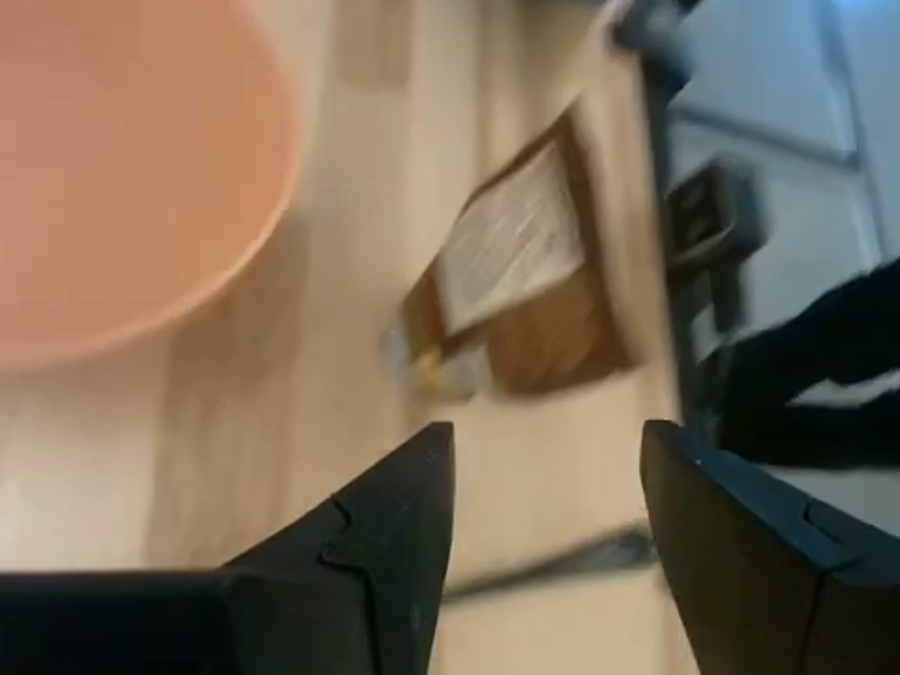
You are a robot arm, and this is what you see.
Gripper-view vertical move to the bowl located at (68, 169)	up
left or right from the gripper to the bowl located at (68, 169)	left
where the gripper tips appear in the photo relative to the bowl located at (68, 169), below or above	below
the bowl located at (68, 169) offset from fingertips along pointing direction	5 inches
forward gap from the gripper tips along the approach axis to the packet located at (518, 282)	4 inches
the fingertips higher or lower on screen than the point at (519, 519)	higher
